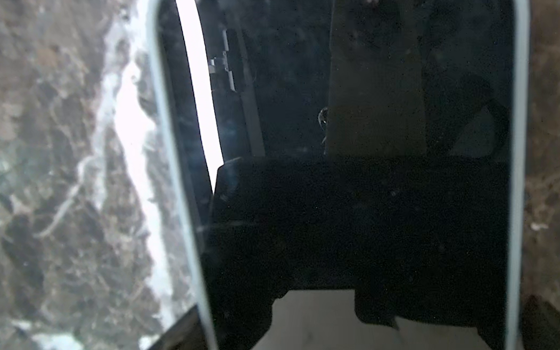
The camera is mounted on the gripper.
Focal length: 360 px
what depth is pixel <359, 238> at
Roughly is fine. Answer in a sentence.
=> The depth is 9 centimetres.
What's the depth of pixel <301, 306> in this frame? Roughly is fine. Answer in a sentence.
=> The depth is 10 centimetres.
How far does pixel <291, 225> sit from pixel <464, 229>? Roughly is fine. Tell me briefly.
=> Estimated: 4 centimetres.
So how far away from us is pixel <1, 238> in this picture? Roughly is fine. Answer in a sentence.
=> It's 12 centimetres away.
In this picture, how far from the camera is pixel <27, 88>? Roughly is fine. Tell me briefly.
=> Somewhere near 10 centimetres.
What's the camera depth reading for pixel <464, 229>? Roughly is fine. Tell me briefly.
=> Estimated at 8 centimetres.
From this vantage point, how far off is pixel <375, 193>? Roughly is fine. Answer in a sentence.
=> The camera is 8 centimetres from pixel <375, 193>.
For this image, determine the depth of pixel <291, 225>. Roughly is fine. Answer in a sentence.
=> It's 9 centimetres away.
